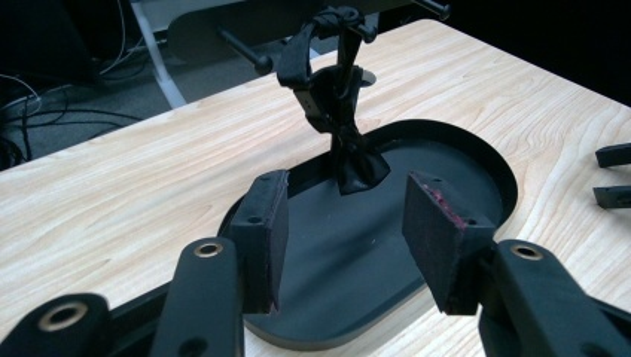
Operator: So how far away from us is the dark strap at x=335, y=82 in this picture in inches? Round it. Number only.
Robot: 8
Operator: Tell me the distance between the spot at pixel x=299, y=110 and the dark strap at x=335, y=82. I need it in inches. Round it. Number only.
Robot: 8
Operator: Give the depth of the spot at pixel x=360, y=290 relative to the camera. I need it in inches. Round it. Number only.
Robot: 10
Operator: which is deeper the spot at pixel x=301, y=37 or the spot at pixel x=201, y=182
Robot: spot at pixel x=201, y=182
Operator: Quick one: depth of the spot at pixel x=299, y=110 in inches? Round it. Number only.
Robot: 17
